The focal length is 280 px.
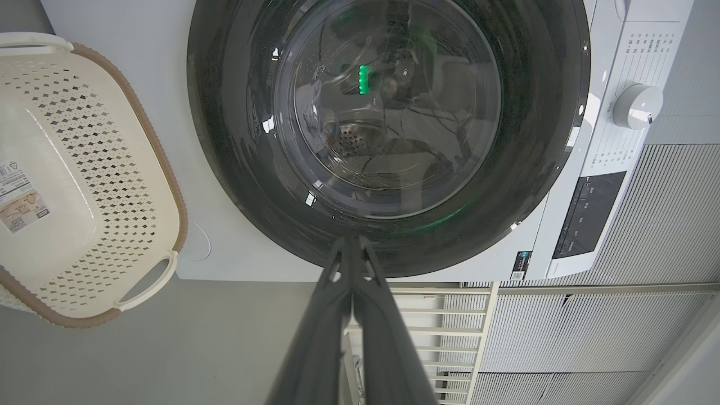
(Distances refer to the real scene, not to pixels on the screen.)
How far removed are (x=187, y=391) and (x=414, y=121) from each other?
0.727 metres

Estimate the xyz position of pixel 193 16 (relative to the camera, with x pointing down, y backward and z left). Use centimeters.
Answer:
(-19.9, -29.1, 18.1)

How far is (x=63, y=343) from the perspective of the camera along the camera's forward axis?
1.163 ft

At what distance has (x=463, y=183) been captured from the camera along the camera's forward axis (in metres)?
0.383

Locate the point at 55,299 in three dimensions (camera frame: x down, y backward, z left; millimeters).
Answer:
(122, -307, 363)

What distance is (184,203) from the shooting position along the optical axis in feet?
1.416

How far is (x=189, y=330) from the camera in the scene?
600 mm

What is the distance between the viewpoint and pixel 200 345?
24.93 inches

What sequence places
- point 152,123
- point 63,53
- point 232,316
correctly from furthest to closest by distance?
point 232,316, point 152,123, point 63,53

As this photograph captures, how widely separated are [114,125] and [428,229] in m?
0.459

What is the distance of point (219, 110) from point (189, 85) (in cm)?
4.5

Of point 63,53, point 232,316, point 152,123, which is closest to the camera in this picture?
point 63,53

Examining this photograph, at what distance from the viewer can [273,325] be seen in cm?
101.1

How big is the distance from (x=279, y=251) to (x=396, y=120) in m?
0.295

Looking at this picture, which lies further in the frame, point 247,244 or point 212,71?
point 247,244

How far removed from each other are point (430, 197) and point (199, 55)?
343 mm

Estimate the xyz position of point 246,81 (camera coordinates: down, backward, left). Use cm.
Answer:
(-13.8, -32.5, 13.5)

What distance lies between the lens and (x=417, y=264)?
0.408 m

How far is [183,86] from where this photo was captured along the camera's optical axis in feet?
1.166

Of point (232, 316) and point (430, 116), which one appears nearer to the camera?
point (430, 116)

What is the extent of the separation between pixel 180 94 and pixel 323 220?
26.1cm

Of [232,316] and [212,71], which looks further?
[232,316]

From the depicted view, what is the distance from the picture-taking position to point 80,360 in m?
0.376
